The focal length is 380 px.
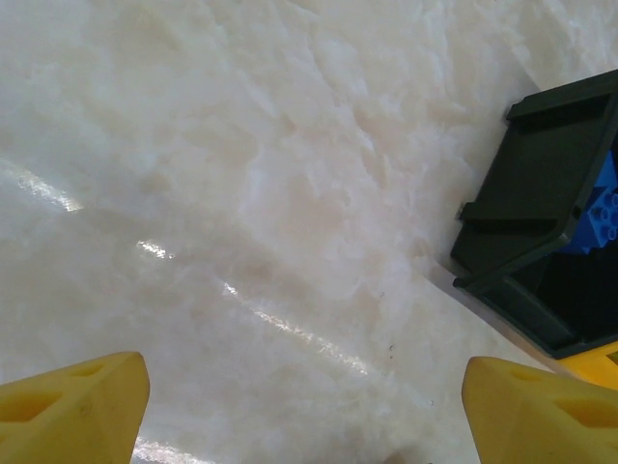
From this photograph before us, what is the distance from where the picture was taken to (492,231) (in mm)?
244

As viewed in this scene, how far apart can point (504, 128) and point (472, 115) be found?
35 mm

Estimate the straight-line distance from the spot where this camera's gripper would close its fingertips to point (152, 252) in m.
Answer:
0.120

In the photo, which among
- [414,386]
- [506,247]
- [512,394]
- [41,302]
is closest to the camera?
[512,394]

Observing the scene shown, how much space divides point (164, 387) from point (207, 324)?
36mm

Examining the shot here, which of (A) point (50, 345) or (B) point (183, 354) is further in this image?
(B) point (183, 354)

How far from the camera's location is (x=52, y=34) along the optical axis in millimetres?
164

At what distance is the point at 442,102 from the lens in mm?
263

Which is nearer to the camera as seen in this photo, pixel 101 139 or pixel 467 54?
pixel 101 139

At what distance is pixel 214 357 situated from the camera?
20.0 cm

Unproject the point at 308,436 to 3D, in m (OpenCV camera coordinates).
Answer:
(0.004, 0.120, 0.226)

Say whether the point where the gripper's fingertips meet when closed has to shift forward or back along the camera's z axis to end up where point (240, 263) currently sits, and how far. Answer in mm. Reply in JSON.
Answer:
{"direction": "forward", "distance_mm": 110}

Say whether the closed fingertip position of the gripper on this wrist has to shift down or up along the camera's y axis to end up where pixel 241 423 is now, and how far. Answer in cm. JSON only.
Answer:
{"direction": "down", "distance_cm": 6.9}

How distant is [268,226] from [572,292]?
24.2cm

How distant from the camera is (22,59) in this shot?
159mm

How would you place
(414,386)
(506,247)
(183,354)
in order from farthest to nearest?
(414,386) > (506,247) > (183,354)

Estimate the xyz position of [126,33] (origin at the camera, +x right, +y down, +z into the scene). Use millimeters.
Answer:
(-82, -94, 176)

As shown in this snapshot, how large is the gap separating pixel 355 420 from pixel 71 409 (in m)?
0.210

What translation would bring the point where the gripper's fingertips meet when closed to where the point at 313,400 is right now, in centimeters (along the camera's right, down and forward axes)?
(0.6, 6.5, 13.3)

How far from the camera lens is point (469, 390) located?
9.2cm

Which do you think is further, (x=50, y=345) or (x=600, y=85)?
(x=600, y=85)

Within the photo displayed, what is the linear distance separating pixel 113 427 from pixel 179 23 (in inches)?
7.15

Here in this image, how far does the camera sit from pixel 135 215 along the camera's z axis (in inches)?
7.11

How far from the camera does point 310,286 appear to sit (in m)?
0.223

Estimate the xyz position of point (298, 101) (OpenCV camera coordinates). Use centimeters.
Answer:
(-0.2, -7.6, 21.6)

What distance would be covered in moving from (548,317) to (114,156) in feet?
0.935

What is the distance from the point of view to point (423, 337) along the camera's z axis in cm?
26.3
